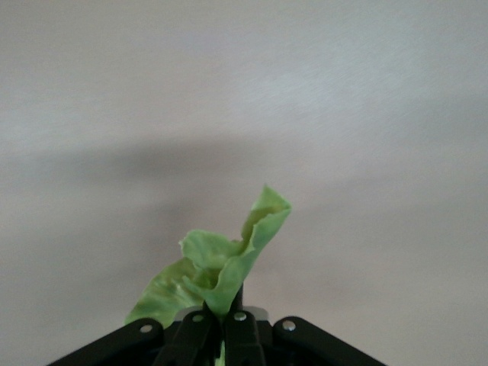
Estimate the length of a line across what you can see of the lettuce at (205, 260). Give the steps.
Physical size ≈ 3.5 cm
Edges: (180, 241), (239, 286)
Size in pixels = √((239 - 180)² + (286 - 241)²) = 74 px
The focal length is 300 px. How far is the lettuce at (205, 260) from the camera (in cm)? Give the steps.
Depth = focal length · physical size / size in pixels = 300 · 3.5 / 74 = 14.2 cm
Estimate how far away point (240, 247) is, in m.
0.14
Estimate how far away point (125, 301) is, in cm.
25.8
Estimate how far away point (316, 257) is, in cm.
24.8
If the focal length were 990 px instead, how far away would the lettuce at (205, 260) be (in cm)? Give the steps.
Depth = focal length · physical size / size in pixels = 990 · 3.5 / 74 = 46.8 cm
